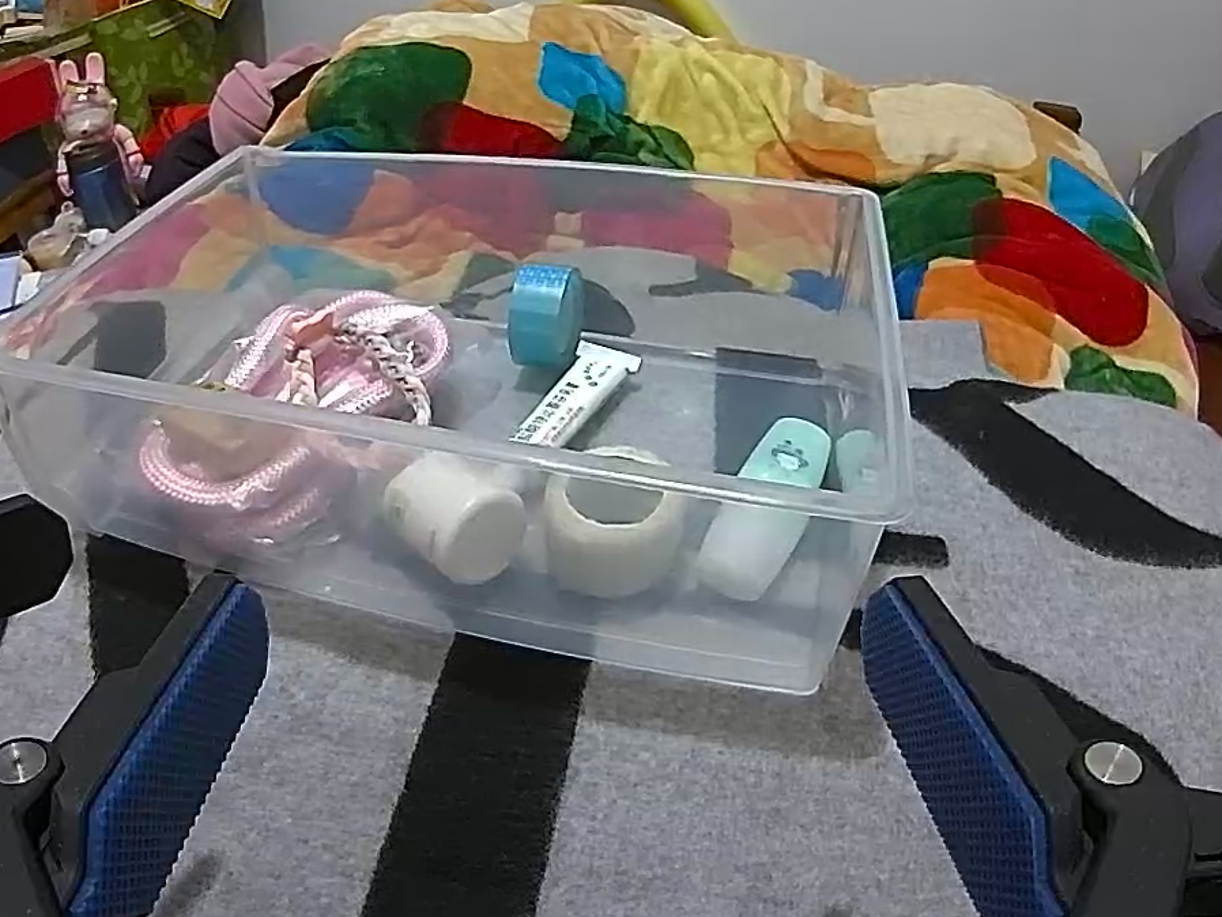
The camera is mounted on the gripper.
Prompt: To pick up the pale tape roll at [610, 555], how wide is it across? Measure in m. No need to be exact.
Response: 0.03 metres

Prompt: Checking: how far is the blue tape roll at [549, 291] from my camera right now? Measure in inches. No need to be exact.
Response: 12 inches

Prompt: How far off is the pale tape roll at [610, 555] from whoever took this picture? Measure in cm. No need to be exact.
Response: 18 centimetres

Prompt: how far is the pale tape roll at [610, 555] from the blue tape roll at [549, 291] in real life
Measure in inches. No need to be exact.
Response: 5 inches

